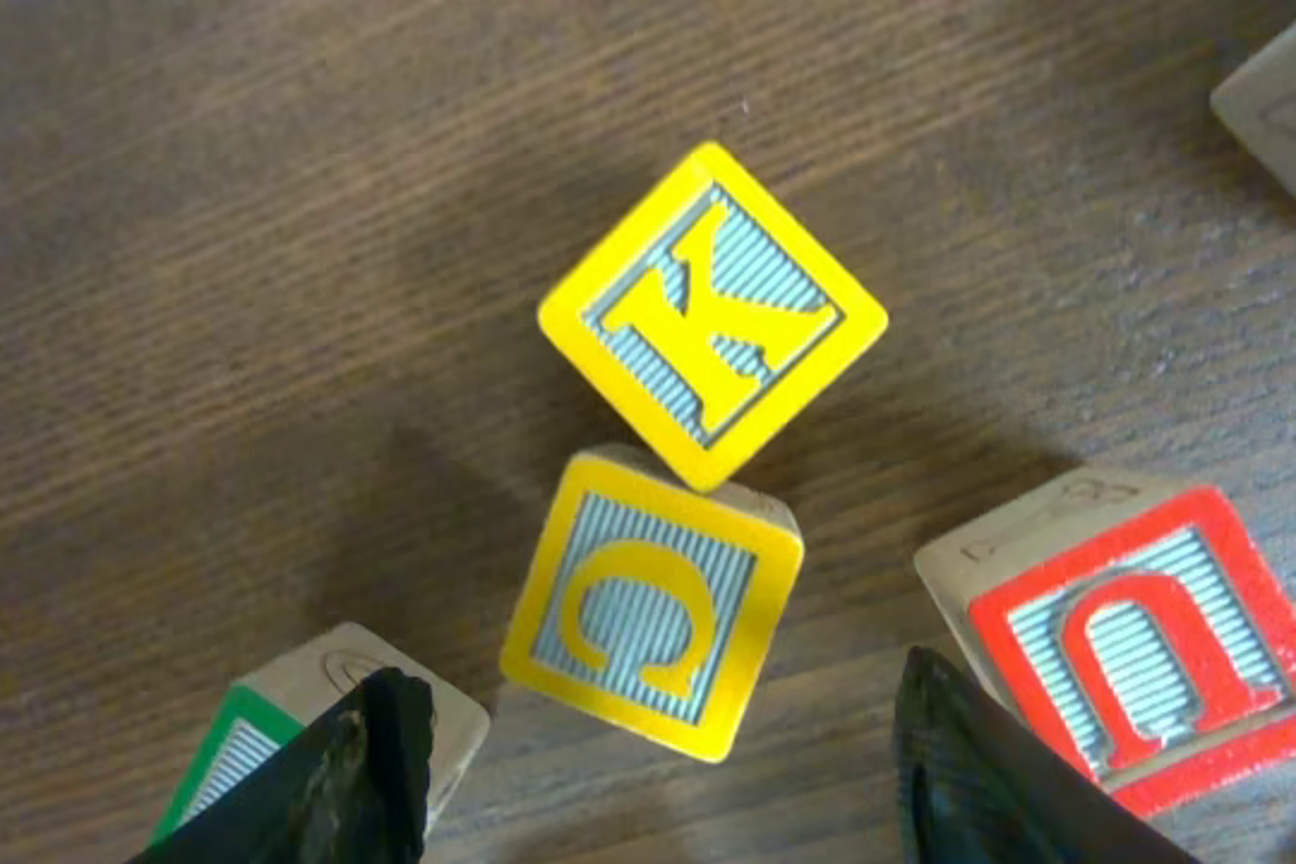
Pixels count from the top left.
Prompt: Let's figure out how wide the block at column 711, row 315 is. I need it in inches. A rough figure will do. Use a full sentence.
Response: Width-wise, the block at column 711, row 315 comes in at 1 in.

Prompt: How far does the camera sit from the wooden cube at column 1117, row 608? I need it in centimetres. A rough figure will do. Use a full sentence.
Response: From the viewpoint of this photo, the wooden cube at column 1117, row 608 is 9 cm away.

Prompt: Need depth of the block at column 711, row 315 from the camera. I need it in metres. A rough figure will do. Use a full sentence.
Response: The block at column 711, row 315 appears at a camera distance of 0.09 m.

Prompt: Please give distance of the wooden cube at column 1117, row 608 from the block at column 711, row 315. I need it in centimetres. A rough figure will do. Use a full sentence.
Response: The 3D distance between the wooden cube at column 1117, row 608 and the block at column 711, row 315 comes to 6 cm.

